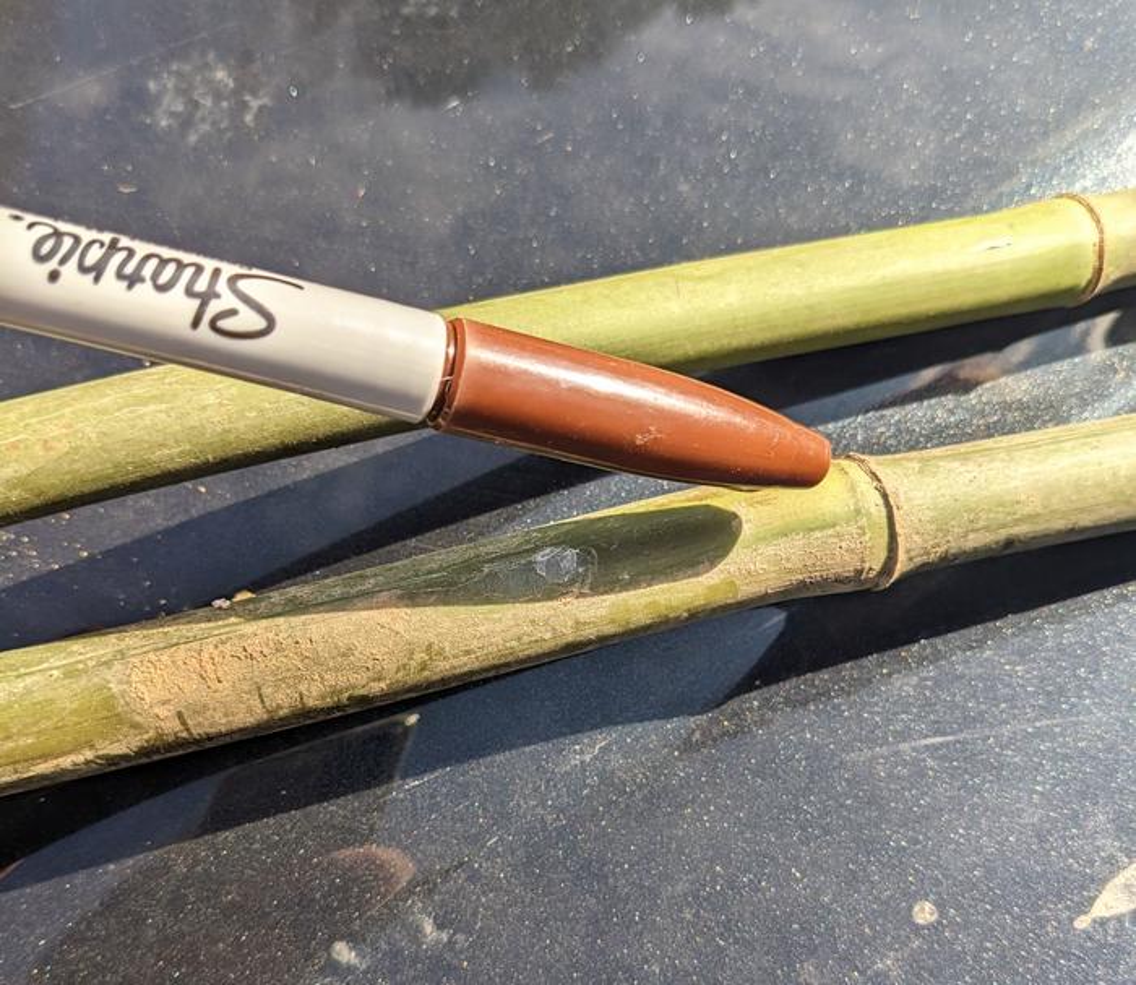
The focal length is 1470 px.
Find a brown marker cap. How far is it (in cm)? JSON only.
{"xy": [617, 412], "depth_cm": 16.4}
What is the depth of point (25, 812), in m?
0.217
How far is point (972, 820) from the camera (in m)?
0.219
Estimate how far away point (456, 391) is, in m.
0.161
